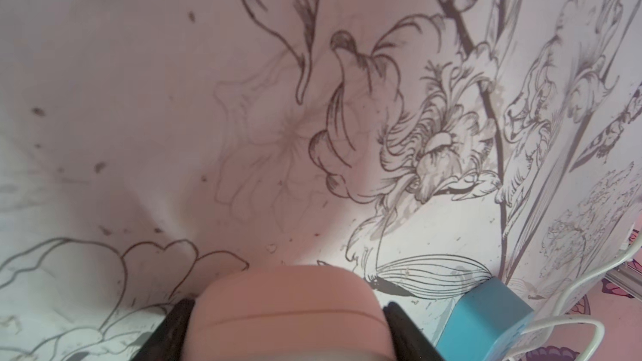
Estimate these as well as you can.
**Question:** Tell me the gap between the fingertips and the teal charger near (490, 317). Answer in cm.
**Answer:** 19.2 cm

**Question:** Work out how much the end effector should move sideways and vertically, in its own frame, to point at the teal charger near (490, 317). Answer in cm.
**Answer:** right by 14.4 cm and down by 10.3 cm

